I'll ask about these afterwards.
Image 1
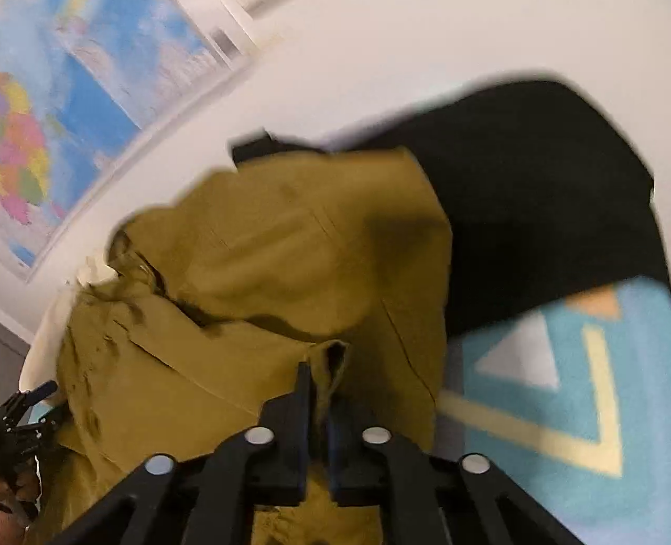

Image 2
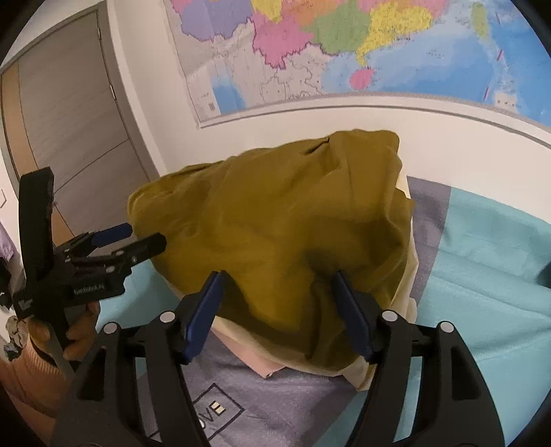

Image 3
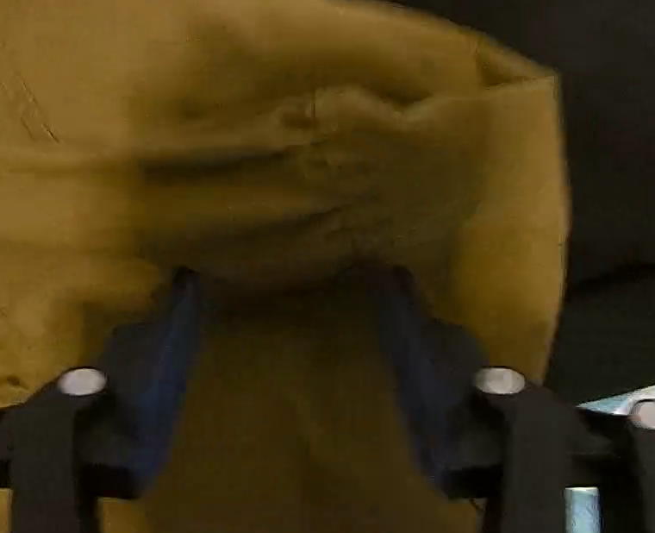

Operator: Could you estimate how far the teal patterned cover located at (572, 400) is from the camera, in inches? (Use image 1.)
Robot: Approx. 4.8 inches
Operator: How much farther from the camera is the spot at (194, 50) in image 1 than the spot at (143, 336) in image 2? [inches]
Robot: 6.7 inches
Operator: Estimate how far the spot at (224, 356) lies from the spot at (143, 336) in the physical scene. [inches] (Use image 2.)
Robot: Approx. 4.6 inches
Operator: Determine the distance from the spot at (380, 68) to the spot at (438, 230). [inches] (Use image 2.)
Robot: Approx. 8.1 inches
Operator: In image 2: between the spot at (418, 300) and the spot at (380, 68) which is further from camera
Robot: The spot at (380, 68)
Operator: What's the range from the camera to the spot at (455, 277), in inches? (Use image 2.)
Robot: Approx. 5.8 inches
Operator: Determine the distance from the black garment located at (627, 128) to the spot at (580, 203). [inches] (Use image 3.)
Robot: Approx. 1.3 inches
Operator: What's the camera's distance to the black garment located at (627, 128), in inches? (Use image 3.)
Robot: Approx. 6.0 inches
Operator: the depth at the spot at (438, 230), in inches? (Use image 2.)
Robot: Approx. 7.6 inches
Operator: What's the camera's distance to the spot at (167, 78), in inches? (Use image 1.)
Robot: Approx. 10.0 inches
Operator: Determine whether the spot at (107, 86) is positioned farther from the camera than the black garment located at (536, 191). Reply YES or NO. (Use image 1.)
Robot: YES
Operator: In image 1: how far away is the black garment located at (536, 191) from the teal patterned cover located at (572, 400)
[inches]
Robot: Approx. 5.0 inches
